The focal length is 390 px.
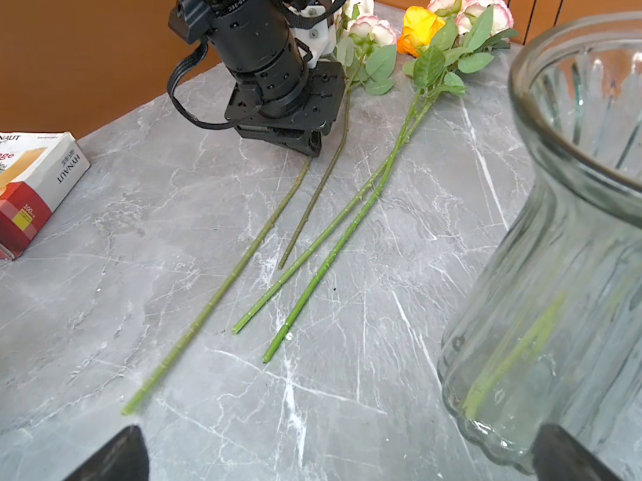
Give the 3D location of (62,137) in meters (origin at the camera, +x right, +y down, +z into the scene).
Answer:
(-0.283, -0.108, 0.440)

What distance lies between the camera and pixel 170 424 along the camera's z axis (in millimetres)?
285

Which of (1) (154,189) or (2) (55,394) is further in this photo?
(1) (154,189)

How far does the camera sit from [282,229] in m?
0.381

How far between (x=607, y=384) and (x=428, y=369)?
13.1 centimetres

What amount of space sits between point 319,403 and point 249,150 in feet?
0.939

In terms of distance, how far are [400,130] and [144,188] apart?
0.298m

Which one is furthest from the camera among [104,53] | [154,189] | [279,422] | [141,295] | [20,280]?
[104,53]

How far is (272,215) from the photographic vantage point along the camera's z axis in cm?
39.4

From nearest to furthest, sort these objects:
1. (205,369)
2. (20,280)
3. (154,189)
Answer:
(205,369) → (20,280) → (154,189)

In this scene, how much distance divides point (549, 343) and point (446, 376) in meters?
0.100

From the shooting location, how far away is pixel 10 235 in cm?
38.9

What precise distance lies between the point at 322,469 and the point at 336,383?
0.051 meters

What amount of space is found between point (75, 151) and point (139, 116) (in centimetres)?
10.6

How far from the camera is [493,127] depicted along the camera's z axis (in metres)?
0.438

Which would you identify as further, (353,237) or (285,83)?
(353,237)

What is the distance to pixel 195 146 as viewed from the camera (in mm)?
479

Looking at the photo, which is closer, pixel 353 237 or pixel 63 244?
pixel 353 237

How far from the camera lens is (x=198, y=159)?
1.513 feet

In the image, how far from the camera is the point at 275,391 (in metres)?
0.289

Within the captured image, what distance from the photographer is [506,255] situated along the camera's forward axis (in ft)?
0.552

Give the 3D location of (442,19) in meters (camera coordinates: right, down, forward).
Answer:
(0.167, -0.285, 0.517)

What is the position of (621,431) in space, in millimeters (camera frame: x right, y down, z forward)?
(192, 114, 245)
